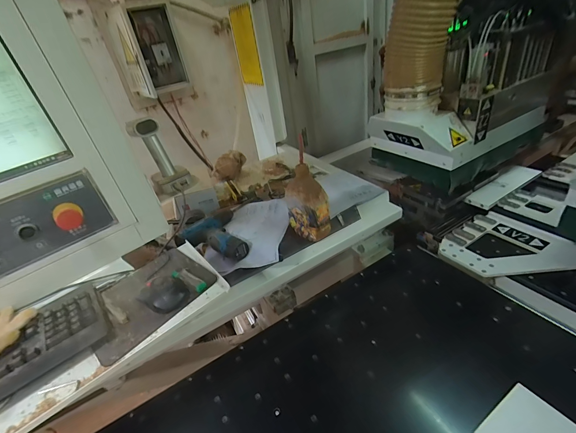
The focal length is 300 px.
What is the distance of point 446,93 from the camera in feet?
2.887

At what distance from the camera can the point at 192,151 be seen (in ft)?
7.902

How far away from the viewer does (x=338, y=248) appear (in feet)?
2.506

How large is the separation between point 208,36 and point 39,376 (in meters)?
2.377

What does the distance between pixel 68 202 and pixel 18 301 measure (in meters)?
0.211

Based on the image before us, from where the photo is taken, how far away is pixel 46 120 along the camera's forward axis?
1.654 feet

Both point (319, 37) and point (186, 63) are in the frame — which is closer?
point (319, 37)

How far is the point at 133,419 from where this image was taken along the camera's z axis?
0.596 meters

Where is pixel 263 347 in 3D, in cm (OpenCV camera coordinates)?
(-5.5, 30.1, 68.7)

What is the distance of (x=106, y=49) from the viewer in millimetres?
1921

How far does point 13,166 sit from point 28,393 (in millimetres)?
357

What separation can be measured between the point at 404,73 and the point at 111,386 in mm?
1277

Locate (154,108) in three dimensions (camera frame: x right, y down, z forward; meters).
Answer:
(-0.993, -0.797, 2.216)

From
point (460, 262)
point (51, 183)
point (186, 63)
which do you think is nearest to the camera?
point (51, 183)

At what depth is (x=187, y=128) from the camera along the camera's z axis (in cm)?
237.5

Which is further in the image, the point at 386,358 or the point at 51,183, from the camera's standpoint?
the point at 386,358

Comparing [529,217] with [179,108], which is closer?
[529,217]

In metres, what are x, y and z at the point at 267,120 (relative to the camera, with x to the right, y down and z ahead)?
(-0.092, -0.437, 1.367)

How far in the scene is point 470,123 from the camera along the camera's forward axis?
0.860 metres

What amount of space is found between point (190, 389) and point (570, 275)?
0.891 m

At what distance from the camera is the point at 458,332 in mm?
651

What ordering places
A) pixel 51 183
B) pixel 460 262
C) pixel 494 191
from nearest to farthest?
pixel 51 183
pixel 460 262
pixel 494 191

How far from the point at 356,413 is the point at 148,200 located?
0.588m
